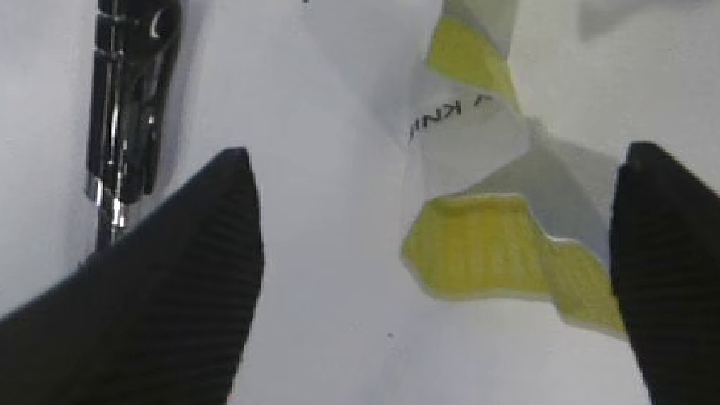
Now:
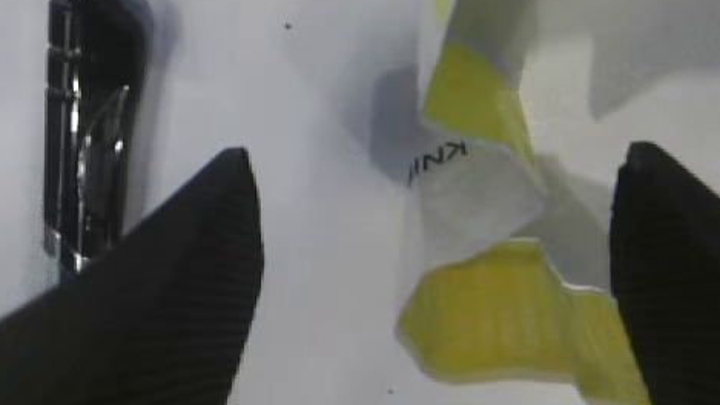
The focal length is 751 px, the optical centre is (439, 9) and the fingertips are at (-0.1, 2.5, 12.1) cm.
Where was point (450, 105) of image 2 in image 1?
[447, 68]
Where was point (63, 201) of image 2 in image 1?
[106, 150]
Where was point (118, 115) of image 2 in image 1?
[156, 77]
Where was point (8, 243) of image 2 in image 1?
[52, 184]
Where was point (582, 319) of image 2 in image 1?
[562, 261]
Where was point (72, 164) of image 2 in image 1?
[114, 119]
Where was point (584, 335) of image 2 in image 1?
[563, 273]
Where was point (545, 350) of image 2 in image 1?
[529, 276]
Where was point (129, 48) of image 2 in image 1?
[167, 17]
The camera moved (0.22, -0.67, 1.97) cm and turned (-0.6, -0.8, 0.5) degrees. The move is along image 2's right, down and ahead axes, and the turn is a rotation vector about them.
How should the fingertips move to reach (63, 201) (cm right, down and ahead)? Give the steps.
Same point in image 1: (106, 150)
Lens distortion: small
Corrected for the turn = (106, 150) rotated by (0.6, 0.8, -0.5) degrees = (120, 144)
Disparity in x = 120 − 63 = 57 px
Pixels from centre = 120 − 439 = -319 px
Depth = (focal length × move right − pixels from centre × move ahead) ÷ disparity = (751 × 0.22 − (-319) × 1.97) ÷ 57 = (165.22 − (-628.43)) ÷ 57 = 793.65 ÷ 57 = 13.9 cm
Right of the camera = (x − centre x) × depth ÷ focal length = (63 − 439) × 13.9 ÷ 751 = -7.0 cm
Down from the camera = (y − centre y) × depth ÷ focal length = (201 − 9) × 13.9 ÷ 751 = 3.6 cm
From the fingertips = (right, down, depth) − fingertips = (-7.0, 3.6, 13.9) − (-0.1, 2.5, 12.1) = (-6.9, 1.1, 1.8) cm
Between the fingers? no
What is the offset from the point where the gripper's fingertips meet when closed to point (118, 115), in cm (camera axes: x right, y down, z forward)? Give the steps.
Same point in image 1: (156, 77)
Lens distortion: small
Corrected for the turn = (156, 77) rotated by (0.6, 0.8, -0.5) degrees = (169, 71)
Disparity in x = 169 − 118 = 51 px
Pixels from centre = 169 − 439 = -270 px
Depth = (focal length × move right − pixels from centre × move ahead) ÷ disparity = (751 × 0.22 − (-270) × 1.97) ÷ 51 = (165.22 − (-531.9)) ÷ 51 = 697.12 ÷ 51 = 13.7 cm
Right of the camera = (x − centre x) × depth ÷ focal length = (118 − 439) × 13.7 ÷ 751 = -5.9 cm
Down from the camera = (y − centre y) × depth ÷ focal length = (115 − 9) × 13.7 ÷ 751 = 1.9 cm
From the fingertips = (right, down, depth) − fingertips = (-5.9, 1.9, 13.7) − (-0.1, 2.5, 12.1) = (-5.8, -0.6, 1.6) cm
Between the fingers? no
